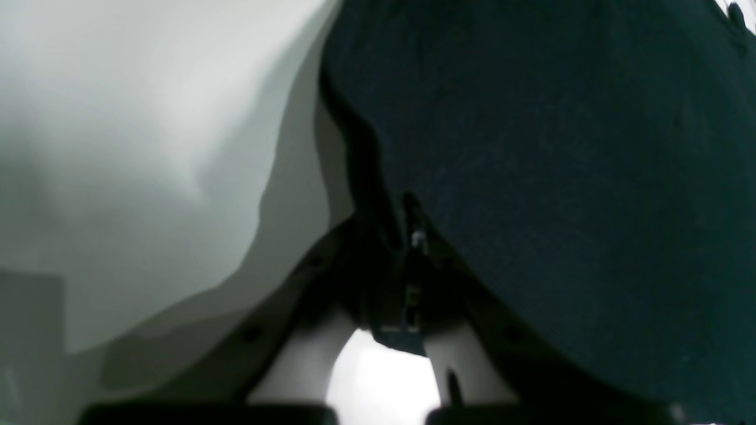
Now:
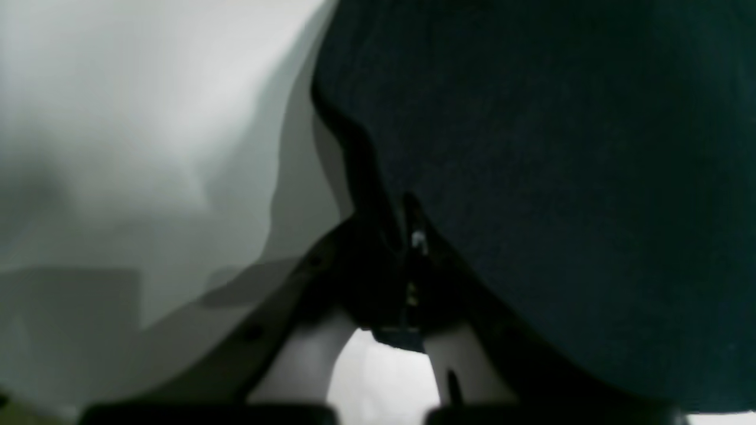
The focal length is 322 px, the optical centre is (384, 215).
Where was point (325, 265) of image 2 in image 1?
on the gripper
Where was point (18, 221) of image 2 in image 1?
out of view
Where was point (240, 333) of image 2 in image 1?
on the gripper
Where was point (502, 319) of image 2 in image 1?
on the gripper
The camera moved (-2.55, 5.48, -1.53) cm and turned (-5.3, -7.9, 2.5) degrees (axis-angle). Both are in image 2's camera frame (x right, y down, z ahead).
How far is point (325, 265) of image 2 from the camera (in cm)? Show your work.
Match in image 1: it moves with the camera, so can't triangulate
Depth by eye ≈ 8.5 cm
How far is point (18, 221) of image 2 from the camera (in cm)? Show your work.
Match in image 1: out of view, so can't triangulate
Depth by eye ≈ 10.5 cm
